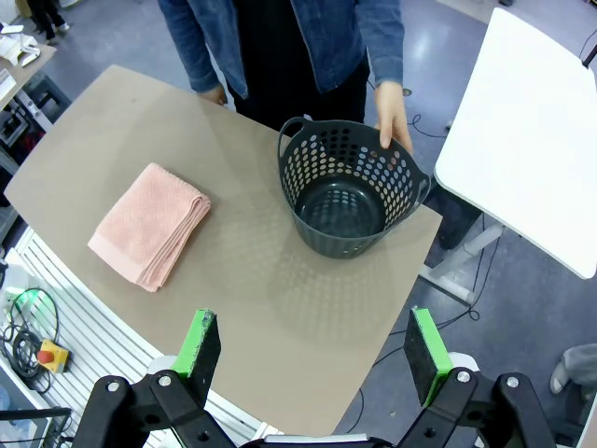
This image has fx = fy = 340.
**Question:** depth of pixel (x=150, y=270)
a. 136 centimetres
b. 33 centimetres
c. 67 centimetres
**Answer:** c

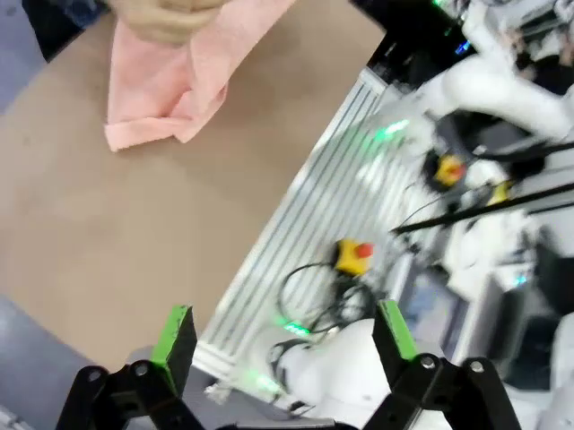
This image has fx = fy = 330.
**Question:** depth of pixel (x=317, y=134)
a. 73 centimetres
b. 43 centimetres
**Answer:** a

